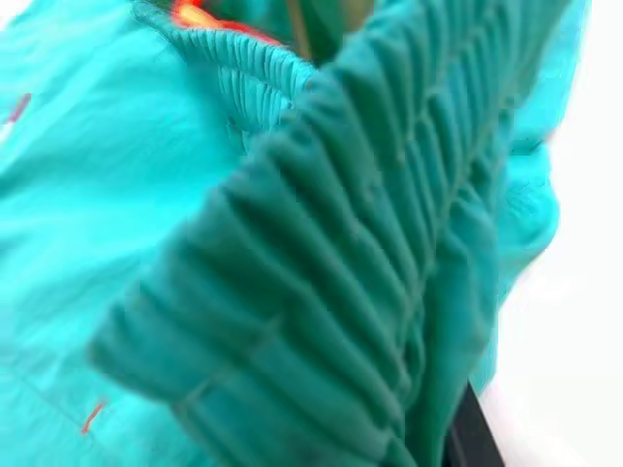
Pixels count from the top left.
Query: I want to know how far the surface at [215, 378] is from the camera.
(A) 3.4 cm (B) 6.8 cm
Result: (B) 6.8 cm
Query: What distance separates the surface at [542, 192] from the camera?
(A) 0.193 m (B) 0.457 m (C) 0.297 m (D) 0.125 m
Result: (D) 0.125 m
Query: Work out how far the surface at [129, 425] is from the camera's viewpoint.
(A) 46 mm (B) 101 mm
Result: (B) 101 mm
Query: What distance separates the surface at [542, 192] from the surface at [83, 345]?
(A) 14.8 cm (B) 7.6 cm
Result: (A) 14.8 cm
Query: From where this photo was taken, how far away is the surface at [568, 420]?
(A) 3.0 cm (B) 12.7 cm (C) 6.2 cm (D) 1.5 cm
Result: (B) 12.7 cm
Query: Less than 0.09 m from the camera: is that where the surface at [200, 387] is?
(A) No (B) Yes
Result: (B) Yes
